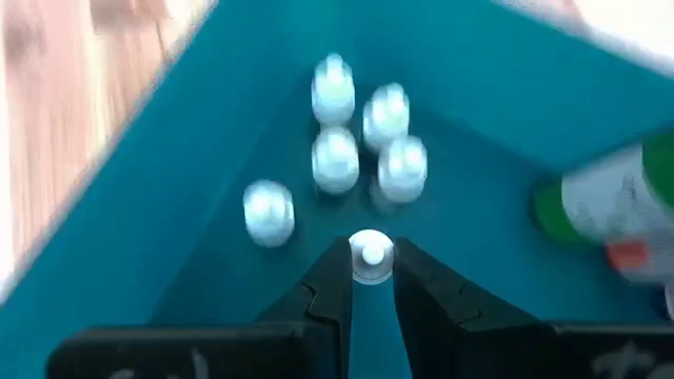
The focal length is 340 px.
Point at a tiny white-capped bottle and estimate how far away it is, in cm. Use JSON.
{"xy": [333, 90], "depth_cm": 13.3}
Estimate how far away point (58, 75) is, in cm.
17.1
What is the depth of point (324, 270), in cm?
8.2
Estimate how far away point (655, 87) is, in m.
0.109
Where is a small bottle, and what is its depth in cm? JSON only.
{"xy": [387, 108], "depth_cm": 13.2}
